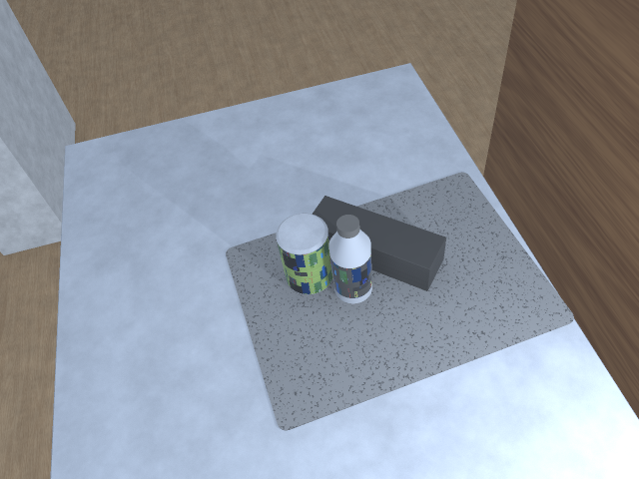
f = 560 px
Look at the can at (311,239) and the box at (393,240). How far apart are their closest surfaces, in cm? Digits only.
1.3

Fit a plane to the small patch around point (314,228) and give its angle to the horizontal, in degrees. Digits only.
0

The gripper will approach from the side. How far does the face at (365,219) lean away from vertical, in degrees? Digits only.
90

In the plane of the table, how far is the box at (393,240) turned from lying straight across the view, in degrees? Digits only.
29

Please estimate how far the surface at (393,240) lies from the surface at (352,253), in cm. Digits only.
10.4

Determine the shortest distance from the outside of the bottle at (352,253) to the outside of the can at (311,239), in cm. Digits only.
0.5

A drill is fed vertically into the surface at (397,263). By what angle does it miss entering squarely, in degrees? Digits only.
89

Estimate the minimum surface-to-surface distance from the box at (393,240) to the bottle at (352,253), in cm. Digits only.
1.1

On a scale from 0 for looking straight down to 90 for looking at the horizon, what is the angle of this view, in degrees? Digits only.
39

